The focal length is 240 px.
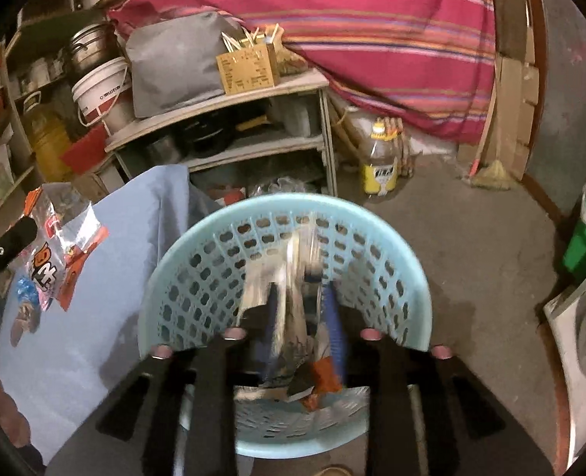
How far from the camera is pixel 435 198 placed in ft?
3.110

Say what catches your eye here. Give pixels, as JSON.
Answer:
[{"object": "blurred silver wrapper", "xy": [295, 279]}]

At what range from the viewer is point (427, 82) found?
0.771 meters

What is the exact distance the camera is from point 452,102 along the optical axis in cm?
82.4

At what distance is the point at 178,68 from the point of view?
0.533 metres

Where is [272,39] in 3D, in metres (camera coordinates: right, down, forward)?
(-0.061, -0.550, 0.489)

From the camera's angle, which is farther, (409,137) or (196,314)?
(409,137)

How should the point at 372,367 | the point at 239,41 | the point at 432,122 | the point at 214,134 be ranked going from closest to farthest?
the point at 372,367
the point at 239,41
the point at 214,134
the point at 432,122

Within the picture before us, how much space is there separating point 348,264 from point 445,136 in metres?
1.168

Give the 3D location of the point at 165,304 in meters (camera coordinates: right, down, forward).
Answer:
(-0.127, 0.066, 0.207)

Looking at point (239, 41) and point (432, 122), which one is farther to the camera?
point (432, 122)

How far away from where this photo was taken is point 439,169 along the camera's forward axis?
1088mm

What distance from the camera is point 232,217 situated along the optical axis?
0.266 meters

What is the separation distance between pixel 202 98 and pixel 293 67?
31.7 cm

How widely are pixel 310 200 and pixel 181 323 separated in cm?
19.4

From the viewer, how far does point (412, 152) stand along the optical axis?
3.787ft

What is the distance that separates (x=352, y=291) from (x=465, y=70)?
1194mm

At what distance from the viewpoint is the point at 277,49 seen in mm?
555
